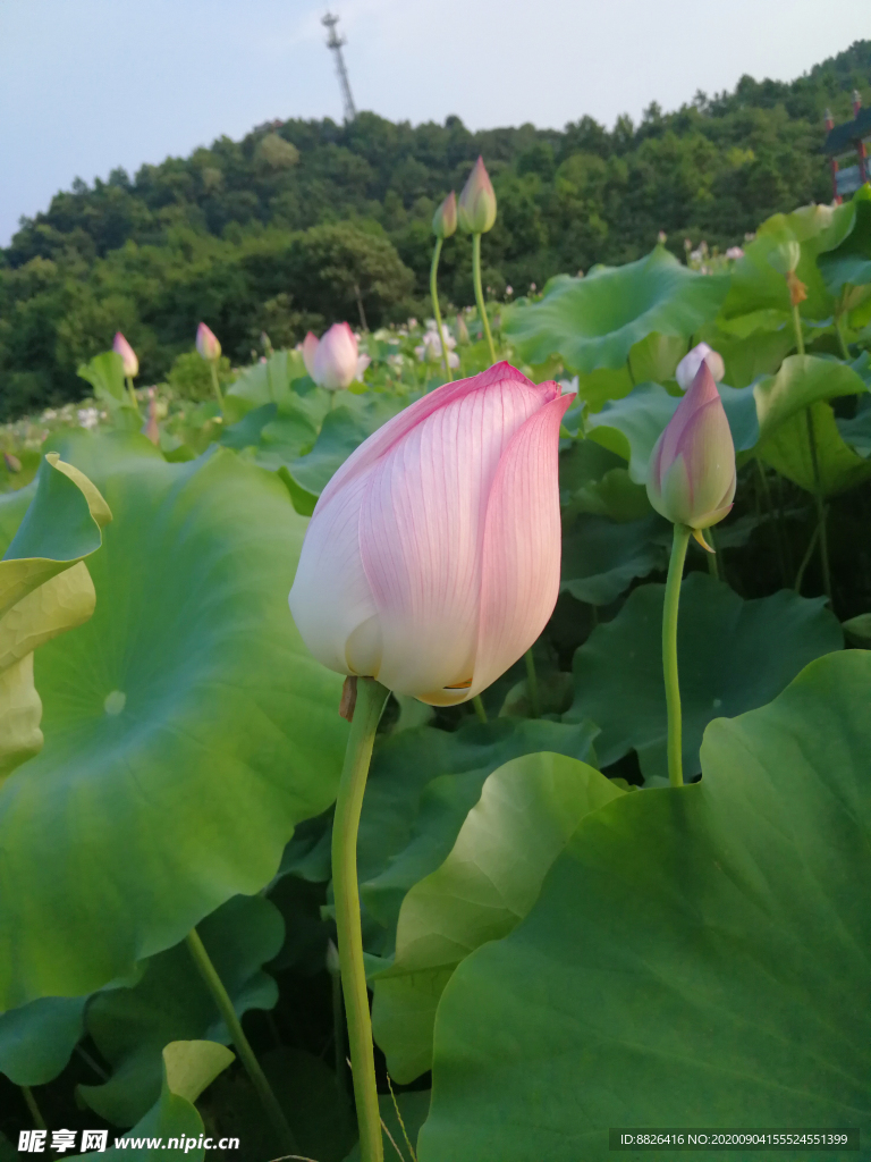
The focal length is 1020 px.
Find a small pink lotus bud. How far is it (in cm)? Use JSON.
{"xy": [693, 459], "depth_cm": 49.0}
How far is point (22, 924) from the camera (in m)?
0.541
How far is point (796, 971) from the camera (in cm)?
39.4
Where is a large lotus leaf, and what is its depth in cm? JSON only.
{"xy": [479, 892], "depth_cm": 48.0}
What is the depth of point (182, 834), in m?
0.548
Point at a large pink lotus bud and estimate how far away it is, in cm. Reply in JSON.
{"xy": [439, 541], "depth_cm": 36.7}
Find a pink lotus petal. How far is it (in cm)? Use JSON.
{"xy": [438, 535], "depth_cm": 36.7}
